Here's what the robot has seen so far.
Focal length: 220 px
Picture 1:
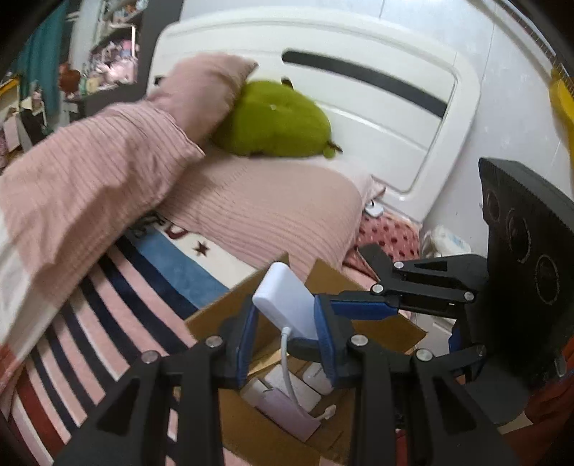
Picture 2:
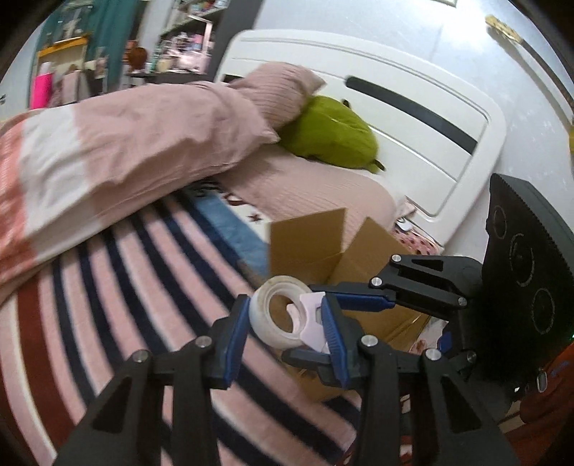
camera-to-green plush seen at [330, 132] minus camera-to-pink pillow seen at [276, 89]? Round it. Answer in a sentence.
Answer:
Depth-wise, the green plush seen at [330, 132] exceeds the pink pillow seen at [276, 89] by 11cm.
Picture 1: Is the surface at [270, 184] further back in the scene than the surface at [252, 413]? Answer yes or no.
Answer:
yes
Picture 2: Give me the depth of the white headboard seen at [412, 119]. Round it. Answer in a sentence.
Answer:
The range from the camera to the white headboard seen at [412, 119] is 56cm.
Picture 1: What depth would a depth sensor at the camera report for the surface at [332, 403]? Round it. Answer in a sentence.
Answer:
The distance between the camera and the surface at [332, 403] comes out to 25cm.
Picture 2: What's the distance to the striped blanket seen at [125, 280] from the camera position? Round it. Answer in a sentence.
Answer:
The estimated depth of the striped blanket seen at [125, 280] from the camera is 29cm.
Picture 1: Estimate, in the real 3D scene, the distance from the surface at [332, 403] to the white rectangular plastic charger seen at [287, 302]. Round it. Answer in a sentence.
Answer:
The Euclidean distance from the surface at [332, 403] to the white rectangular plastic charger seen at [287, 302] measures 26cm.
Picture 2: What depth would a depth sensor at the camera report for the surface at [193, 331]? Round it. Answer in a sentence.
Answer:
The distance between the camera and the surface at [193, 331] comes out to 27cm.
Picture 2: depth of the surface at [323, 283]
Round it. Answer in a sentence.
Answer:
Looking through the camera, the surface at [323, 283] is about 35cm away.
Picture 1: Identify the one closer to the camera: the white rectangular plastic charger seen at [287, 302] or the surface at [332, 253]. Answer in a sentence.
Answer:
Of the white rectangular plastic charger seen at [287, 302] and the surface at [332, 253], the lower depth value goes to the white rectangular plastic charger seen at [287, 302].
